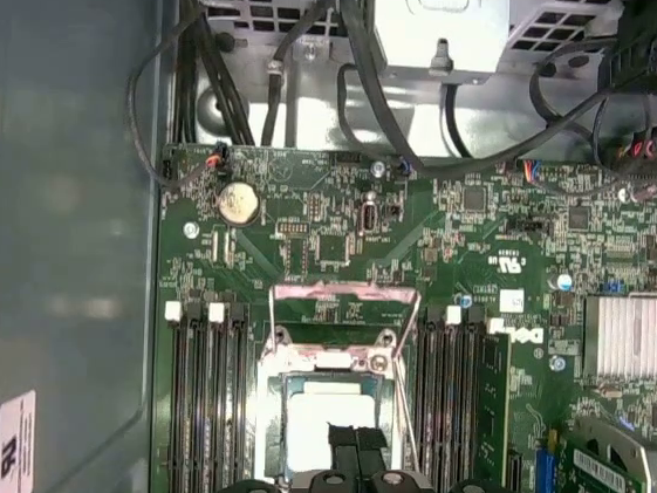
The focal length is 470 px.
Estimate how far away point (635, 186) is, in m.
0.252
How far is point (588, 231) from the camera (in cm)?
25.0
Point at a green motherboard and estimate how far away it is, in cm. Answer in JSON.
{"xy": [506, 258], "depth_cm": 24.8}
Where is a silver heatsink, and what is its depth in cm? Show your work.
Pixel: (630, 333)
Edge pixels: (629, 378), (632, 298)
Size in the image = sqrt((632 - 629)^2 + (378 - 298)^2) = 80 px
Physical size ≈ 4.3 cm
Distance = focal length * physical size / size in the image = 470 * 4.3 / 80 = 25.3 cm
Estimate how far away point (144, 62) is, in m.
0.203
